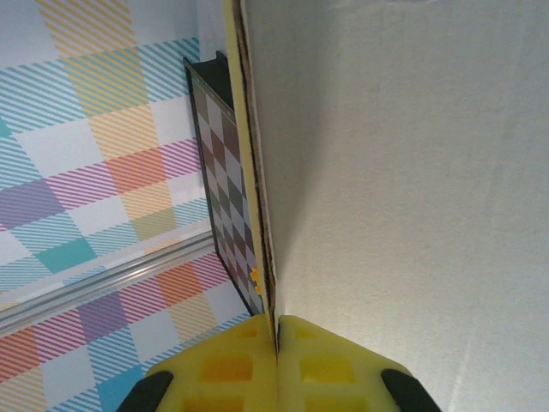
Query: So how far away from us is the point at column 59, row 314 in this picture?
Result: 72.8 cm
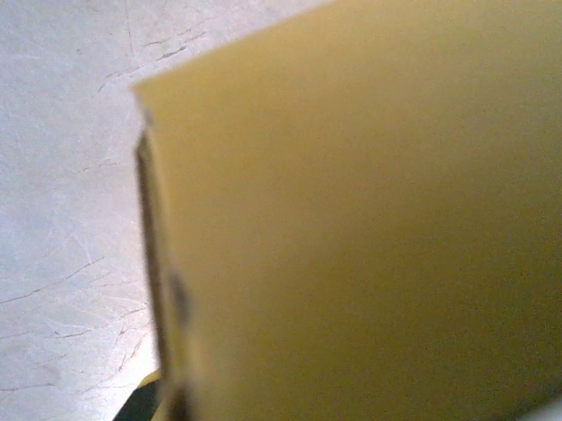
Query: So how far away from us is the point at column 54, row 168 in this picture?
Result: 11.8 cm
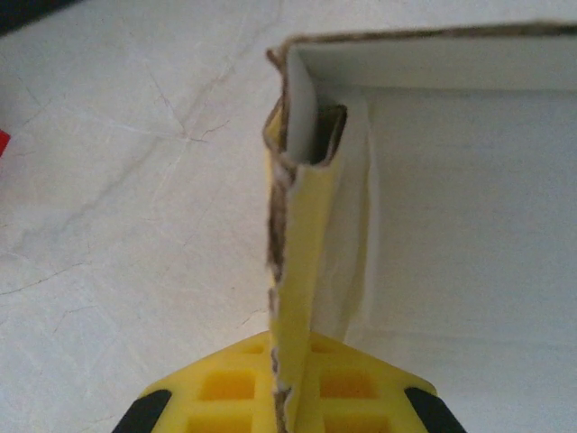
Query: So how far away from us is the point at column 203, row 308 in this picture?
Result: 12.4 cm
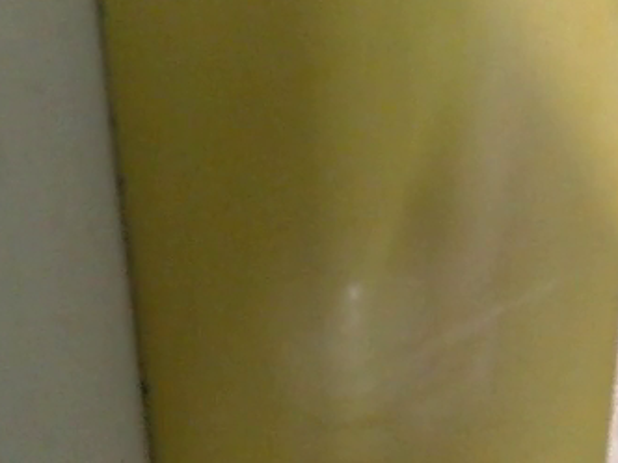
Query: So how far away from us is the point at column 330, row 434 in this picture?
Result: 4.7 cm
